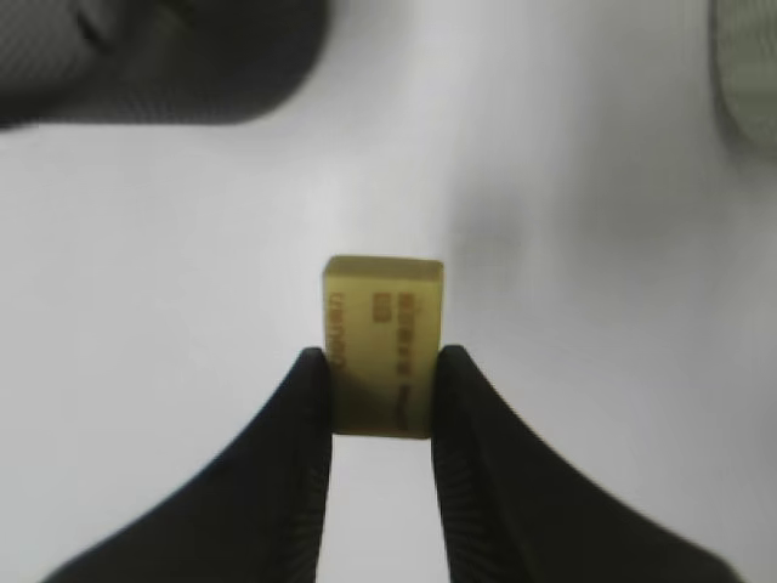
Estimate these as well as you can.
| the yellow eraser @ (x=385, y=341) grasp width (m) | 0.021 |
| the yellow eraser @ (x=385, y=341) longest visible dimension (m) | 0.037 |
